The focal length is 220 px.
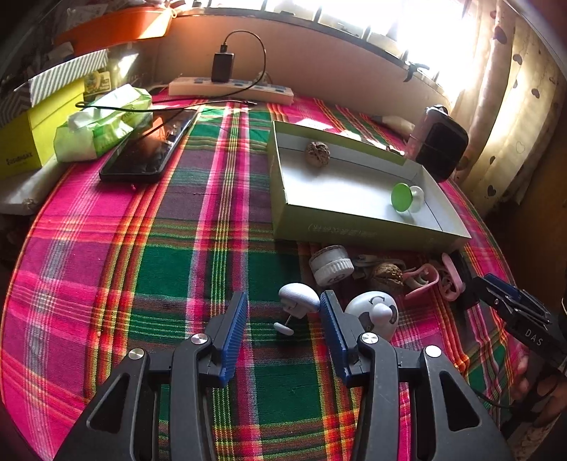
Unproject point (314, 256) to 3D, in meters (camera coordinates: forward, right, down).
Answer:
(0.143, 0.020, 0.010)

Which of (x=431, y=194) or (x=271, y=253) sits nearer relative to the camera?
(x=271, y=253)

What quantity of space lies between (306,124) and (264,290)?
0.289 meters

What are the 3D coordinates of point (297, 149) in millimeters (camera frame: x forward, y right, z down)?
(252, 16, -112)

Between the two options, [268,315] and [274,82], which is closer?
[268,315]

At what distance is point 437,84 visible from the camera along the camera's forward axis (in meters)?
0.429

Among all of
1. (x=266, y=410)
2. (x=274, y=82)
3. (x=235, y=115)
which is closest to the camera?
(x=266, y=410)

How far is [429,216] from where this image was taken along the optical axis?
0.830ft

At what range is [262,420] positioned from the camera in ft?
0.290

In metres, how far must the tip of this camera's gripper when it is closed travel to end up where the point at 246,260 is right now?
0.038

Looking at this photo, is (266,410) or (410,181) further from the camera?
(410,181)

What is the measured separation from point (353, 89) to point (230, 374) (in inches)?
25.61

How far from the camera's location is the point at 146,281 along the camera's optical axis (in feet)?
0.390

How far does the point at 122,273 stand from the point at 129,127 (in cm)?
20.1

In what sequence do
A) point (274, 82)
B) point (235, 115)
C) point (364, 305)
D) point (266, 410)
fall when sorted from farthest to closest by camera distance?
point (274, 82) → point (235, 115) → point (364, 305) → point (266, 410)

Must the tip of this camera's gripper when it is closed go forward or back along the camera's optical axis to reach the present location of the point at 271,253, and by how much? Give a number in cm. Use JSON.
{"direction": "forward", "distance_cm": 2.6}

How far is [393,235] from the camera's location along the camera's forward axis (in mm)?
169

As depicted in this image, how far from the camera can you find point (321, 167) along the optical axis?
0.243 meters

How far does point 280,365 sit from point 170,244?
0.354ft

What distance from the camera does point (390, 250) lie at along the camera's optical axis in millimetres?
188

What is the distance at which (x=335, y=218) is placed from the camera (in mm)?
147

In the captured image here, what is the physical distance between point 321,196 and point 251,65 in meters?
0.459

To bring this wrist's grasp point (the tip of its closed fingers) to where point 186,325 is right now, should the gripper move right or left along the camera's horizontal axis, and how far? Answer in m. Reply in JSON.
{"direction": "left", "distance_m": 0.056}

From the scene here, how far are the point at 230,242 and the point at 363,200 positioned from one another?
15.1 centimetres

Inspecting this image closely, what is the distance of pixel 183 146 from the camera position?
211 mm

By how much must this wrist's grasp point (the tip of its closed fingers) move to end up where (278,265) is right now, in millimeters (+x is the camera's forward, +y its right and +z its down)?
(22, -3, -18)

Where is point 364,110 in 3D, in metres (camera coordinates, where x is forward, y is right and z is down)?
(0.518, 0.234, -0.378)
